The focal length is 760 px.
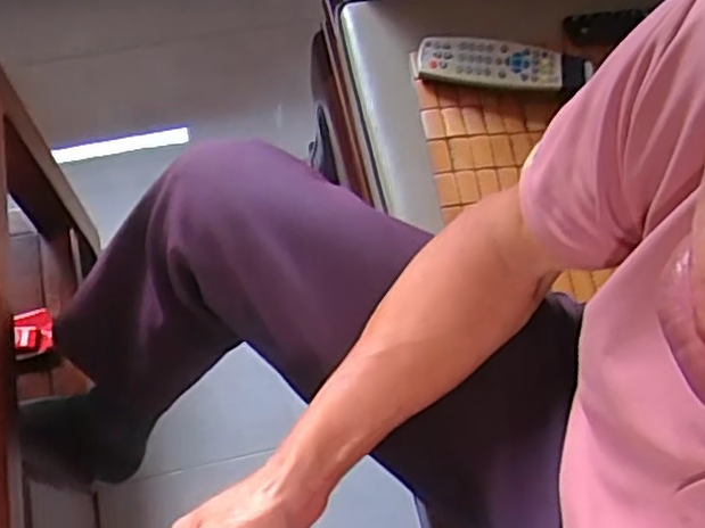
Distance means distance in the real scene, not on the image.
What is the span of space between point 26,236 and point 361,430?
690 millimetres

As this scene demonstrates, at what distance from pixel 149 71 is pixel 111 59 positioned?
2.98 inches

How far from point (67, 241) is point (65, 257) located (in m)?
0.023

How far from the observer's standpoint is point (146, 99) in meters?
1.455

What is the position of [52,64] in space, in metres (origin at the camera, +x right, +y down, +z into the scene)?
(-0.520, -0.347, 1.311)

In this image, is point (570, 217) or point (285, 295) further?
point (285, 295)

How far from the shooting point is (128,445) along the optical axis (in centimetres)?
85.5

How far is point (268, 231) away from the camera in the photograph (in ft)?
1.854

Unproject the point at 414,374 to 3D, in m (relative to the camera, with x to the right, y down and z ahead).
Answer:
(0.043, 0.077, 0.522)

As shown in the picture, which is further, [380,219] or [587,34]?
[587,34]

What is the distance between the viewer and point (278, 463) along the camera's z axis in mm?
512

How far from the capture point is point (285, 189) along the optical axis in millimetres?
592

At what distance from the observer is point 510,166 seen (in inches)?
30.44

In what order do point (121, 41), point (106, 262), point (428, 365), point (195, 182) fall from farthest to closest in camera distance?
point (121, 41) > point (106, 262) > point (195, 182) > point (428, 365)

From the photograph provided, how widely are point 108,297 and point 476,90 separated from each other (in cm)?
42.6

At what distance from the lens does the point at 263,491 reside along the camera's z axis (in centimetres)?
49.9

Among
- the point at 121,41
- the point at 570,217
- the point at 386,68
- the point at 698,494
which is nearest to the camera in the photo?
the point at 698,494

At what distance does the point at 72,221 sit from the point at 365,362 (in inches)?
24.85

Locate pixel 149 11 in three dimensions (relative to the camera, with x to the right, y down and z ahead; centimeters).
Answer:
(-36.0, -44.7, 134.0)

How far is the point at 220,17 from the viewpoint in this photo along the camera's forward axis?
4.554ft

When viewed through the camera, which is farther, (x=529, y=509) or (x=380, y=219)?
(x=380, y=219)

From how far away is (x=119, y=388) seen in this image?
2.419 feet

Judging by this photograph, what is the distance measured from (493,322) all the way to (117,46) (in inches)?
41.05
